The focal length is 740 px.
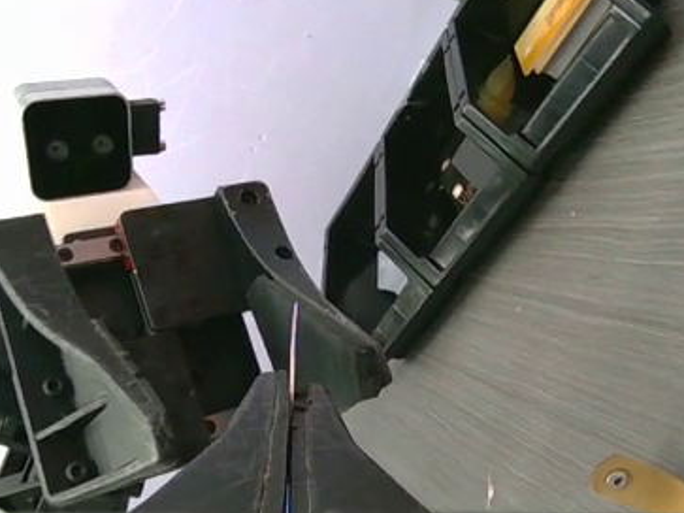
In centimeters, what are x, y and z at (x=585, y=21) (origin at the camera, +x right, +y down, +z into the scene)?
(16.8, -16.2, 53.2)

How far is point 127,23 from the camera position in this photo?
743 mm

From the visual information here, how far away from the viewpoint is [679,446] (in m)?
0.336

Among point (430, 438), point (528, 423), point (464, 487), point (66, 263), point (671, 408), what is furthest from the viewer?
point (430, 438)

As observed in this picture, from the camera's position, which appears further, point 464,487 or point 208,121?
point 208,121

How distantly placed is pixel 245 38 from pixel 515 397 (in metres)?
0.482

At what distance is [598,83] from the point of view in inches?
18.08

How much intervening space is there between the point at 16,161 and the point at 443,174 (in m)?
0.420

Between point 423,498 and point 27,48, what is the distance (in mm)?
563

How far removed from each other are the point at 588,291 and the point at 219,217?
0.809 ft

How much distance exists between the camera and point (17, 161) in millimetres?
727

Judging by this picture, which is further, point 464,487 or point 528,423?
point 464,487

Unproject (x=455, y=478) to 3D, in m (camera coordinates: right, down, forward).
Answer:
(0.078, 0.154, 0.506)

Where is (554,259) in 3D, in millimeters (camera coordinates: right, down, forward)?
(139, 3, 490)

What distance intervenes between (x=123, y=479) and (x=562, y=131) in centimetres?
37.1

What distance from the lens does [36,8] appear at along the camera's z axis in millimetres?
721

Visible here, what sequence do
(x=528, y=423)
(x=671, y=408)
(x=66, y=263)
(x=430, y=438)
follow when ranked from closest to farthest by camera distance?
(x=66, y=263) → (x=671, y=408) → (x=528, y=423) → (x=430, y=438)

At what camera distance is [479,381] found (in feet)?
1.707

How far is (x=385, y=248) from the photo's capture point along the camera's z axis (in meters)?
0.586

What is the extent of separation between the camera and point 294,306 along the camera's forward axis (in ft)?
0.810

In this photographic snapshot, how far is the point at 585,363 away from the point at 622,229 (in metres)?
0.081

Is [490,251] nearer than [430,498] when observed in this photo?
No

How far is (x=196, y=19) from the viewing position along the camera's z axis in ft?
2.491
